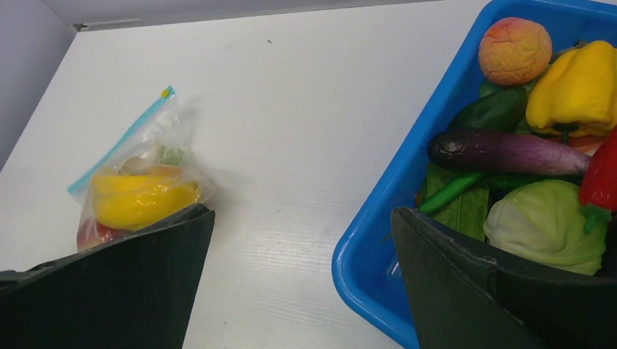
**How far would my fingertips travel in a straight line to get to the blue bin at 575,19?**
About 36.8 cm

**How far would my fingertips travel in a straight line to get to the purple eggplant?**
About 23.8 cm

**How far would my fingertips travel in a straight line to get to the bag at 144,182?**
About 34.3 cm

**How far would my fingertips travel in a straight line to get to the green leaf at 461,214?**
About 23.9 cm

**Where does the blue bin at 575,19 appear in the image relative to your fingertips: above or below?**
Above

